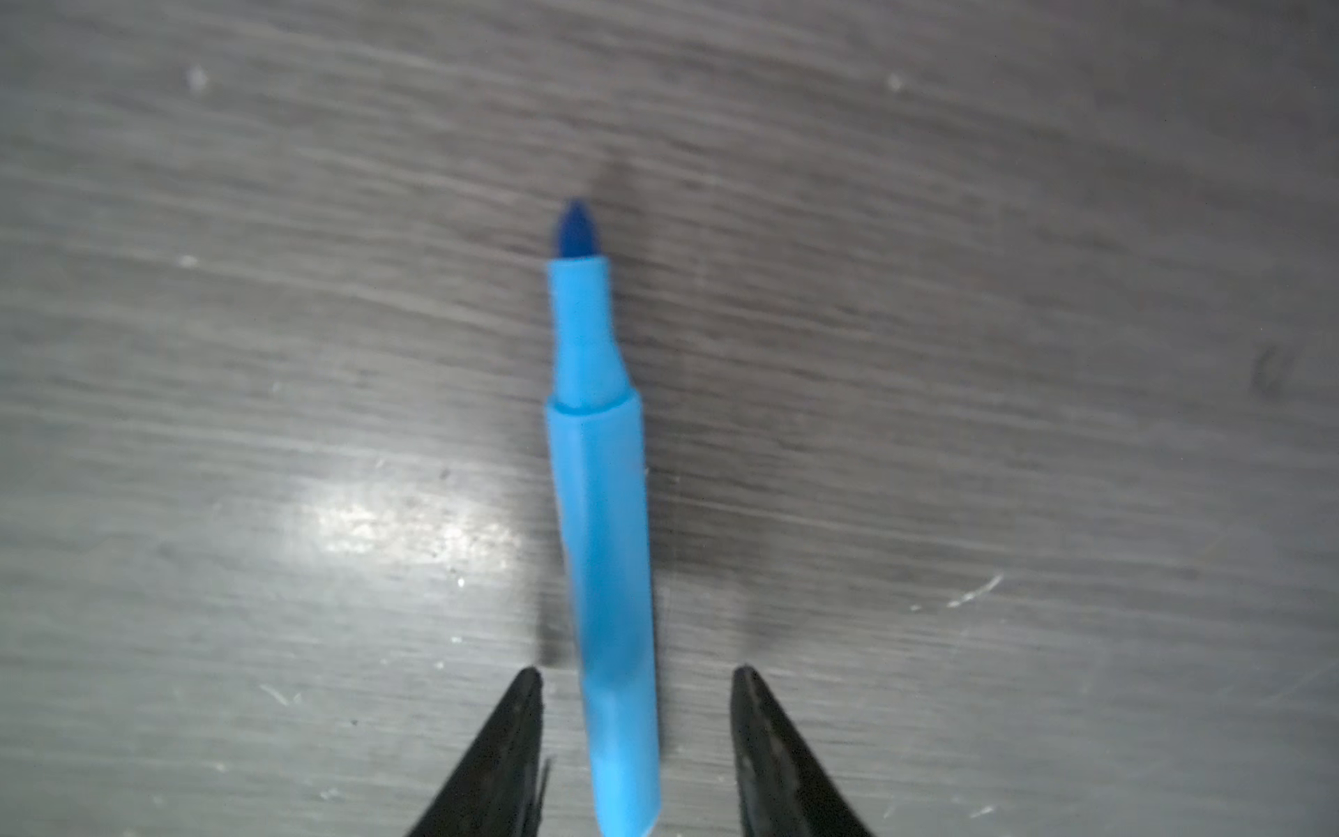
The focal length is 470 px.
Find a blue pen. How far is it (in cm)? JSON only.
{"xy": [593, 411], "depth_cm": 7.1}
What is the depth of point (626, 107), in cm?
6.7
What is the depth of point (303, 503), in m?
0.088
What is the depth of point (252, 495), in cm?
8.7
